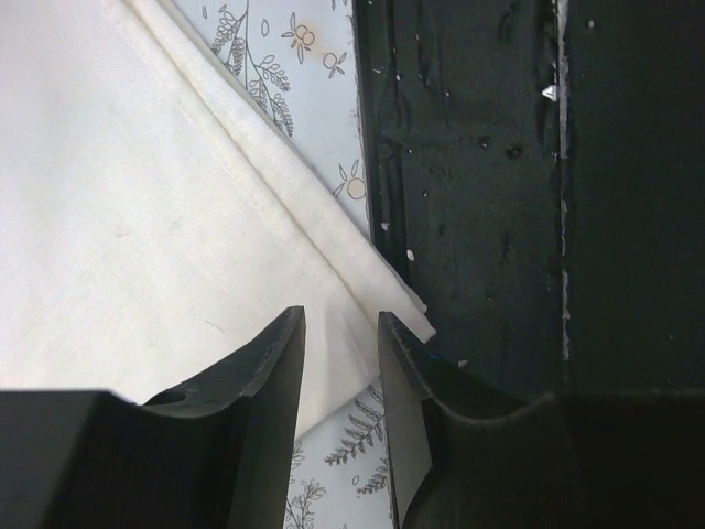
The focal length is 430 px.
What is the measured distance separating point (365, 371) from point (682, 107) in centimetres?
15.4

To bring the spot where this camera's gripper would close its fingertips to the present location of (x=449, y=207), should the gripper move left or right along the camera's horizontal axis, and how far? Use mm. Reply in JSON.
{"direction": "right", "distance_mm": 44}

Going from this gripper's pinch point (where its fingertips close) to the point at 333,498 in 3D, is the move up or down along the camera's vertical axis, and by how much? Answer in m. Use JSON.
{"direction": "down", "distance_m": 0.087}

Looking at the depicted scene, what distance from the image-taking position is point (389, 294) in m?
0.169

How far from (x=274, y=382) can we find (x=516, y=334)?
0.390 ft

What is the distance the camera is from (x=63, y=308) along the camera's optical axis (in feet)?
0.657

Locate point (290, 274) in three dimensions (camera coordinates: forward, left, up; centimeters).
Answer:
(18.0, 2.2, -0.3)

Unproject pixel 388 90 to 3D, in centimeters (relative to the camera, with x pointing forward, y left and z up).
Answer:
(17.1, -1.8, 7.1)

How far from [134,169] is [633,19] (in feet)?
0.668

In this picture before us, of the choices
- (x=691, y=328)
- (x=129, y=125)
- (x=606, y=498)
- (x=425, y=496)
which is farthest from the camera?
(x=129, y=125)

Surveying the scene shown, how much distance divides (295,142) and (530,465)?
0.163 m

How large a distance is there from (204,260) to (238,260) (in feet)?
0.051

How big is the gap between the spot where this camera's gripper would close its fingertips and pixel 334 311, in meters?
0.028

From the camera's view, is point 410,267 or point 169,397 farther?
point 410,267

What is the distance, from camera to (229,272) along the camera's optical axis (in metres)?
0.185

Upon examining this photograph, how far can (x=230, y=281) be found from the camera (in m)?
0.186

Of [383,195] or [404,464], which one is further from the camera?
[383,195]

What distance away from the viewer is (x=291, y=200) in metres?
0.176

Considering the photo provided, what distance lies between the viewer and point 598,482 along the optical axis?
30mm

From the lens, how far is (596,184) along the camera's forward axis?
6.41 inches

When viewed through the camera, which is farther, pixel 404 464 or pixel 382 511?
pixel 382 511

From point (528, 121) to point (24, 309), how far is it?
23.9 cm

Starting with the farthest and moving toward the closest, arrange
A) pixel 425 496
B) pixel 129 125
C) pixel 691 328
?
pixel 129 125 > pixel 691 328 > pixel 425 496

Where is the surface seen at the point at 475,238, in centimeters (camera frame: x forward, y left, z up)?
(17.3, -5.3, 1.2)

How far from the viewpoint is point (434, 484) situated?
0.061 m

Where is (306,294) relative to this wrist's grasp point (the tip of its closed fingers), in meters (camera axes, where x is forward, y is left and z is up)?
(0.030, 0.014, 0.007)

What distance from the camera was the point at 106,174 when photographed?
189 mm
